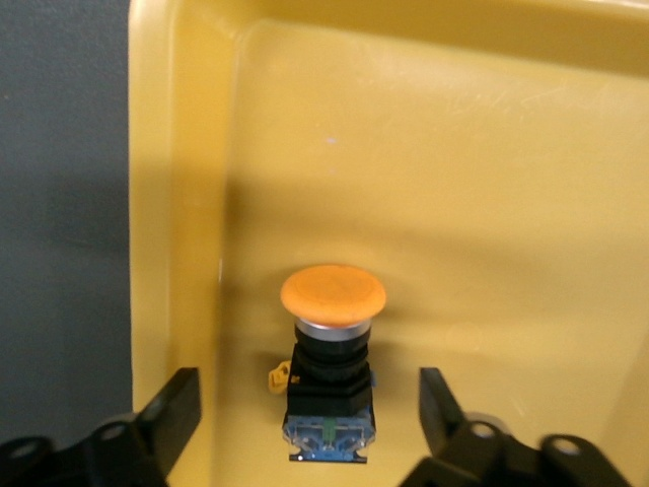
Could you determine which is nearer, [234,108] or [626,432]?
[234,108]

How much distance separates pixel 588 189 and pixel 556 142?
24 millimetres

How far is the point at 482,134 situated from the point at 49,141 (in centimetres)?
17.1

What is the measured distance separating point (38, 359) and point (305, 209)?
5.88 inches

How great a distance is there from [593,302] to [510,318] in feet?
0.12

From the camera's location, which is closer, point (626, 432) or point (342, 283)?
point (342, 283)

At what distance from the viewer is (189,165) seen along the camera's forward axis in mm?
130

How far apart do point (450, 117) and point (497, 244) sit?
0.180 feet

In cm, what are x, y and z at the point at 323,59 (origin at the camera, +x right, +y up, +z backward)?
(-0.1, 6.7, -14.1)

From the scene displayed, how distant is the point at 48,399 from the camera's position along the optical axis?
0.19 metres

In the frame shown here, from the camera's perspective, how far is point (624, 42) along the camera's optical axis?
0.416 feet

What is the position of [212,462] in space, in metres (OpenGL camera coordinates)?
(-0.056, -0.106, -0.190)

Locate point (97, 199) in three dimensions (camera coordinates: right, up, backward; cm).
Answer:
(-9.6, 1.9, -16.3)

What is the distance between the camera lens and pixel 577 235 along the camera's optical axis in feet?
0.52

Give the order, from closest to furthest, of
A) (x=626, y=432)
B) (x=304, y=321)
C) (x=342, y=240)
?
(x=304, y=321)
(x=342, y=240)
(x=626, y=432)

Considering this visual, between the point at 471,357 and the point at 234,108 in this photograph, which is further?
the point at 471,357

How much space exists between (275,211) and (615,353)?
0.16 metres

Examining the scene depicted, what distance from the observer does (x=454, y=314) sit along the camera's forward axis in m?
0.17

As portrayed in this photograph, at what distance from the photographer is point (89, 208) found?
0.539 feet

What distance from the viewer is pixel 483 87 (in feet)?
0.47

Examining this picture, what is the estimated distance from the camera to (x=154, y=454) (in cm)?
11.3

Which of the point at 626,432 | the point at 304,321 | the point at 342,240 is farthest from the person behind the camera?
the point at 626,432

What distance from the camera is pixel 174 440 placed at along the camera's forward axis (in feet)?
0.42
